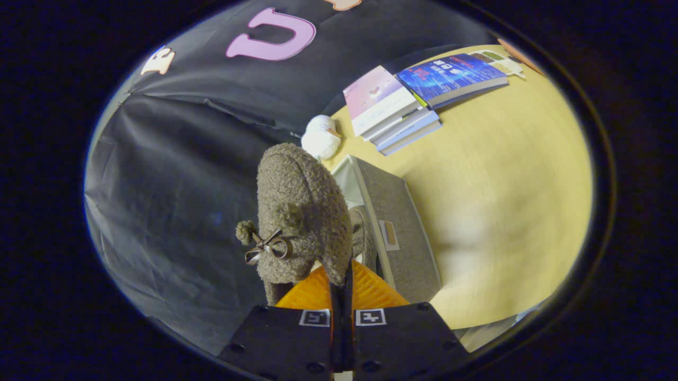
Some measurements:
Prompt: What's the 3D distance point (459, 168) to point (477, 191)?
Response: 6.3cm

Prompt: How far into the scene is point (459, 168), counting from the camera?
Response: 27.1cm

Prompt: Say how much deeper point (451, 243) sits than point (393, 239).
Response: 6.7cm

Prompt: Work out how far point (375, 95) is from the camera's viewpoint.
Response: 33.9cm

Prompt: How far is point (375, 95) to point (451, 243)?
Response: 39.6cm

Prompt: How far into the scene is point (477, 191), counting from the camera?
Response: 23.9cm

